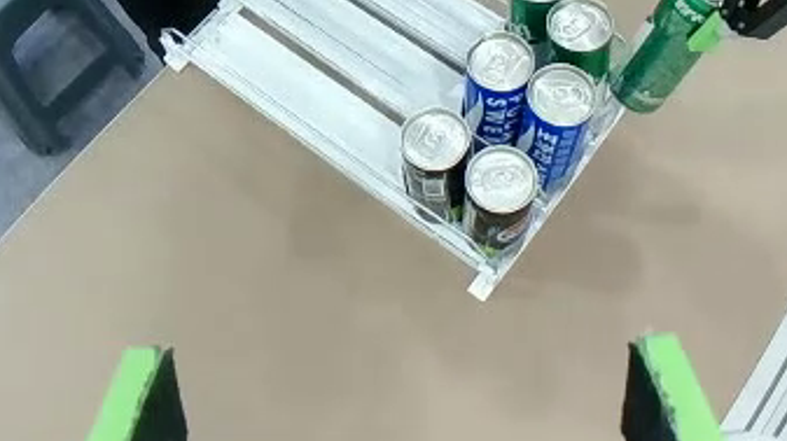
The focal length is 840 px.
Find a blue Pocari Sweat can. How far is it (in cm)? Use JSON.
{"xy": [559, 94], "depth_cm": 60.1}
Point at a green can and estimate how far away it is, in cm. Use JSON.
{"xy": [664, 54], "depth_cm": 60.9}
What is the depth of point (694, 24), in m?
0.578
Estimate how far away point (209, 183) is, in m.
0.734
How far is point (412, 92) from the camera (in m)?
0.764
